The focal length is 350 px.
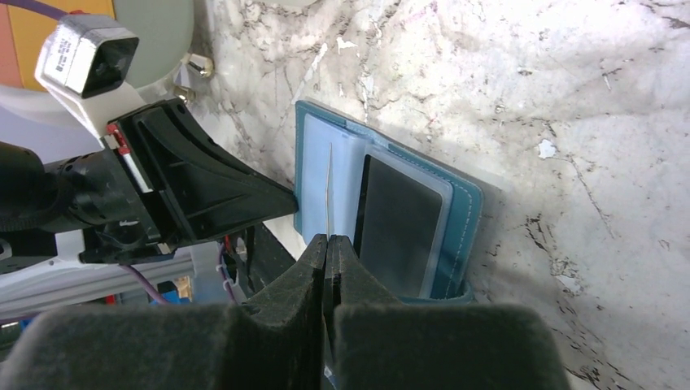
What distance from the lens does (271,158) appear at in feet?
1.030

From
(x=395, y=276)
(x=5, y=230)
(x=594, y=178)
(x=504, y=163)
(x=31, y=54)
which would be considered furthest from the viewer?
(x=31, y=54)

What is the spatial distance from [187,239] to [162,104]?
99mm

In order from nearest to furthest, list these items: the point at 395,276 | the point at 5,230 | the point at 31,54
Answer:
1. the point at 395,276
2. the point at 5,230
3. the point at 31,54

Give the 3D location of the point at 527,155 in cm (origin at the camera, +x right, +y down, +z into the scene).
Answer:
(6.3, -1.5, 12.2)

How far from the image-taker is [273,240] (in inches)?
13.44

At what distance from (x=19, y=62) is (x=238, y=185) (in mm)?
245

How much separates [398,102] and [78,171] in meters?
0.232

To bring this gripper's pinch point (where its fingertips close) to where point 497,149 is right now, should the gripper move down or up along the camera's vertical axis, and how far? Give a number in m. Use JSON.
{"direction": "up", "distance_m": 0.036}

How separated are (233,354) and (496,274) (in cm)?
12.9

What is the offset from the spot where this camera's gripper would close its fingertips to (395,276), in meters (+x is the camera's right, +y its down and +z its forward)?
(0.031, 0.022, 0.030)

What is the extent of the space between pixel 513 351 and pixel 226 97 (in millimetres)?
414

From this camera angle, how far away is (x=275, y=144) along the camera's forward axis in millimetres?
302

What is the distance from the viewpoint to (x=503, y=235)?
0.135m

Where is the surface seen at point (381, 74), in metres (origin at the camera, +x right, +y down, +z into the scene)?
(0.017, -0.063, 0.179)

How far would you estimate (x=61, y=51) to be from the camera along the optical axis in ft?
0.643

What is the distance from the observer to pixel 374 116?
0.188 metres

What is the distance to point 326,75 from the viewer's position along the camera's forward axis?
22.0cm

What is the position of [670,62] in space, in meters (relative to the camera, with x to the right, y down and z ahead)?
(0.082, -0.034, 0.089)

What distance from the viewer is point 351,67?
0.648 feet

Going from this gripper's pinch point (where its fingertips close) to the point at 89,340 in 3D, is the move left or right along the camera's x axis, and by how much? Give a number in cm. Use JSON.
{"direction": "left", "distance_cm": 1.6}

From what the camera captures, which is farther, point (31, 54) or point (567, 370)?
point (31, 54)

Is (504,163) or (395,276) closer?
(504,163)

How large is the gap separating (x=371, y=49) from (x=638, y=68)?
0.387ft

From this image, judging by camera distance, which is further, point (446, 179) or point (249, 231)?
point (249, 231)

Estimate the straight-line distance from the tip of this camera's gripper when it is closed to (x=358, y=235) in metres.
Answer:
0.054

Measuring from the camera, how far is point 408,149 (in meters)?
0.170
